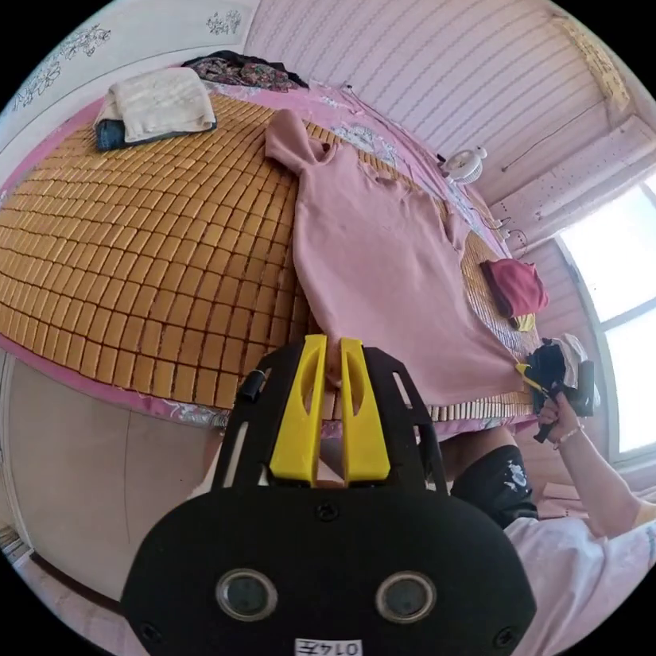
Seen from the camera, pixel [201, 356] lies at a depth of 25 centimeters.
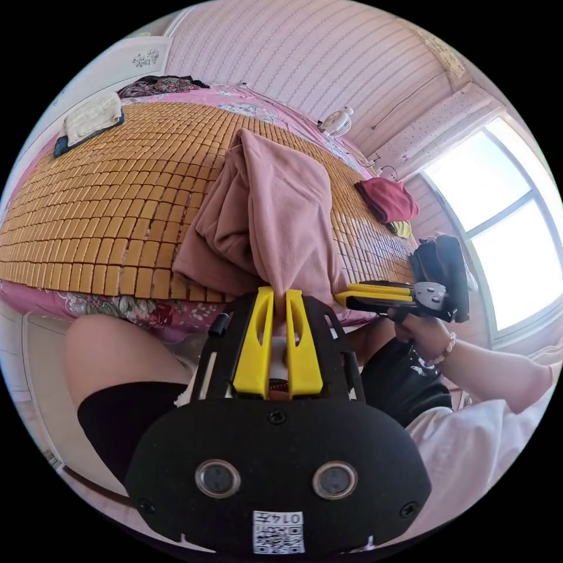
Seen from the camera, pixel [329, 378] lies at a depth of 6 centimeters.
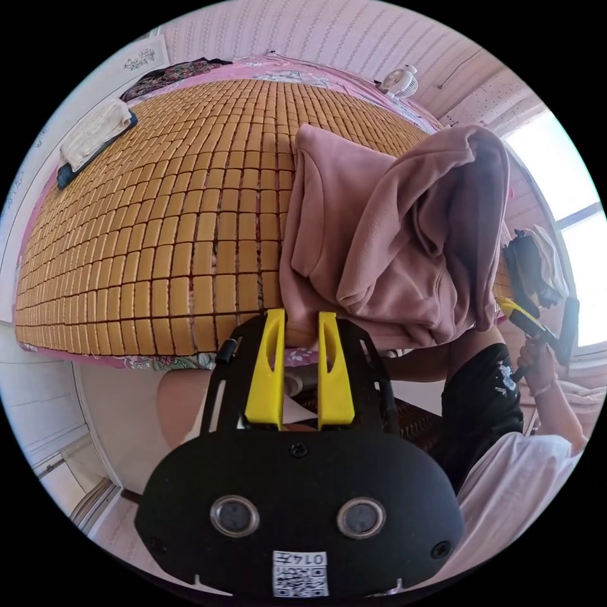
Seen from the camera, pixel [275, 227] lies at a depth of 21 centimeters.
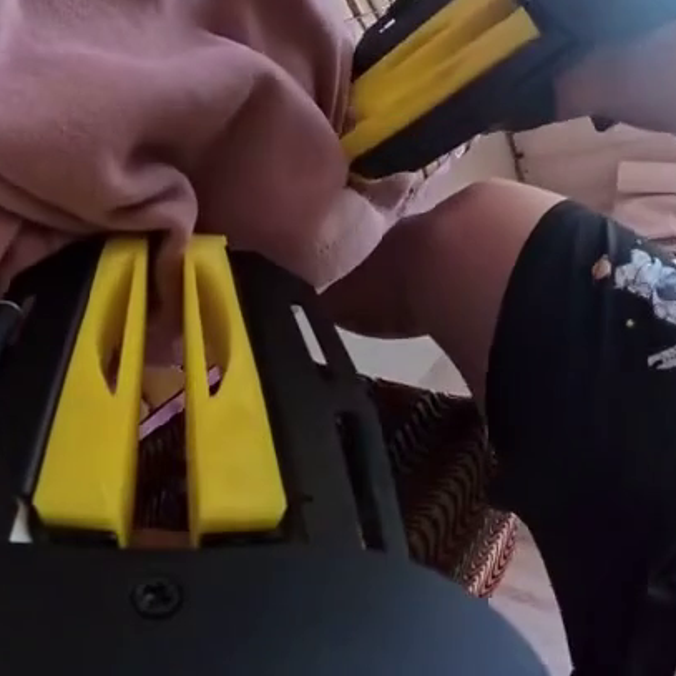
Seen from the camera, pixel [57, 338] lies at a depth of 8 centimeters.
